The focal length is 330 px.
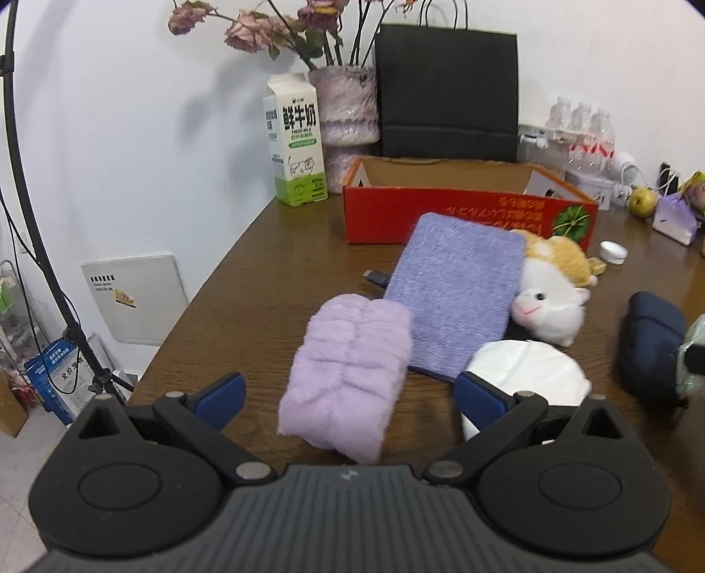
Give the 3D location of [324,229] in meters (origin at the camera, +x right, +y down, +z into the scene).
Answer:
(-0.036, -0.088, 0.442)

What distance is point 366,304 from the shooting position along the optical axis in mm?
194

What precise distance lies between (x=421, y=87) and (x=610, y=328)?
0.47 m

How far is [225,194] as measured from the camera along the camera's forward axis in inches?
27.83

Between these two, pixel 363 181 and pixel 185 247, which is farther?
pixel 185 247

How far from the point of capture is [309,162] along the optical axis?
1.711 ft

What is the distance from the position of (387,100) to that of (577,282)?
0.43m

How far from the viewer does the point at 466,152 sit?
0.53 m

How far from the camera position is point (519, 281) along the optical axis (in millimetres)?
228

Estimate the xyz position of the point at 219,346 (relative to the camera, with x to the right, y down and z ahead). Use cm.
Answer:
(-10.5, 4.2, 24.6)

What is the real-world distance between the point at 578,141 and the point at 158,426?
0.71 m

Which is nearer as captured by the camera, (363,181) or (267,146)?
(363,181)

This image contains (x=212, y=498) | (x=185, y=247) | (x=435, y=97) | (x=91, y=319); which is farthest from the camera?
(x=91, y=319)

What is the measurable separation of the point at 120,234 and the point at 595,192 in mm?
1190

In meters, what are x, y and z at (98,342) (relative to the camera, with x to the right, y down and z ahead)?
(-0.986, 0.189, 0.995)

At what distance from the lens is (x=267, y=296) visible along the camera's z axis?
1.000 feet

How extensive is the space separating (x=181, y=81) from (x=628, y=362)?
879mm

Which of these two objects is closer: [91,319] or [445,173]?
[445,173]

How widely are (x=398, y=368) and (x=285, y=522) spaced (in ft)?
0.40

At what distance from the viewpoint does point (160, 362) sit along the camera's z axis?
9.05 inches

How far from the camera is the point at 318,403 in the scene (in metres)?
0.15

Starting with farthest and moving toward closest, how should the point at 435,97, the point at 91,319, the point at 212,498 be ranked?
the point at 91,319 → the point at 435,97 → the point at 212,498

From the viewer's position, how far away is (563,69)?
0.49 metres
